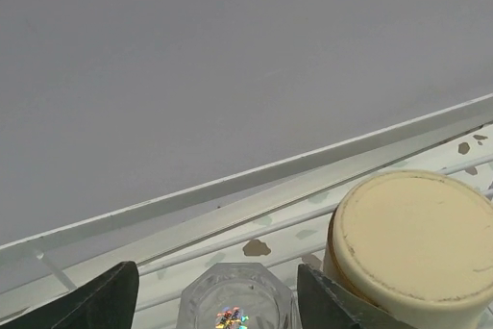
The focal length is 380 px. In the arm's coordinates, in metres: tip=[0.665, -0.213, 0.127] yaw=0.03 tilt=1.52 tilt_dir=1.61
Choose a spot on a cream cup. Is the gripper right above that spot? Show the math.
Cream cup: at (420, 248)
Spot straight below the gripper: (219, 281)
Error right in the image ≈ 0.075 m
Error up in the image ≈ 0.000 m
Image right, in the arm's axes = (cos(yaw), sin(yaw)) = (cos(0.03), sin(0.03)) = (1.000, 0.030)
Image up, in the arm's axes = (-sin(yaw), cos(yaw)) = (-0.030, 1.000)
Move = error right * image right + error up * image up = 0.075 * (1.000, 0.030) + 0.000 * (-0.030, 1.000) = (0.075, 0.002) m
Target = tip + move = (0.665, -0.213) + (0.075, 0.002) = (0.740, -0.211) m
Distance to move = sqrt(0.075^2 + 0.002^2) = 0.075 m
Lined up (within 0.02 m)? 0.075 >= 0.02, so no
